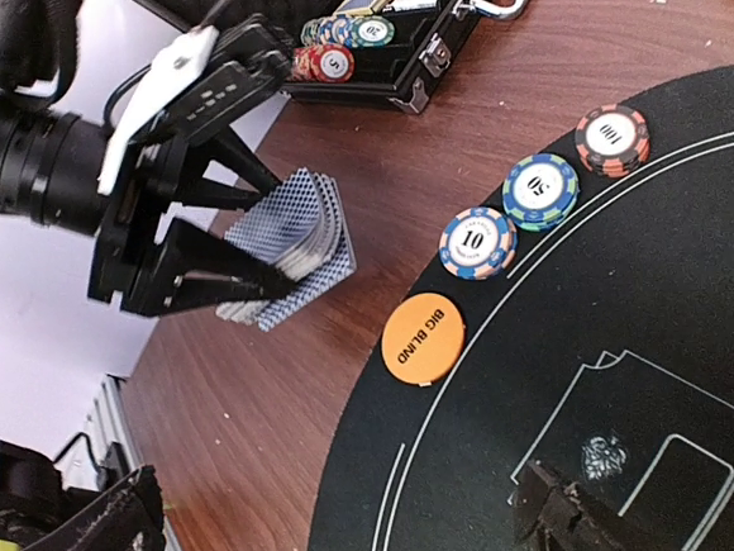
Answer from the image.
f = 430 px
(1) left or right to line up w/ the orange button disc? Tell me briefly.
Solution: Right!
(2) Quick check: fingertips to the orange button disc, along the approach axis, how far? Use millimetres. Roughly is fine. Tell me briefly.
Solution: 123 mm along the approach axis.
